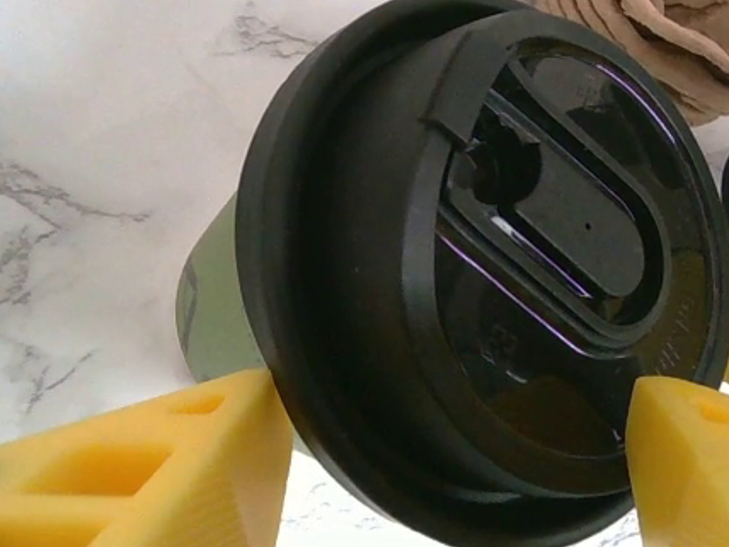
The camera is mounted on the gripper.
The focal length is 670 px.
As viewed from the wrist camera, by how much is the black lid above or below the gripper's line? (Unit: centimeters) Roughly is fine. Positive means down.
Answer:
-3
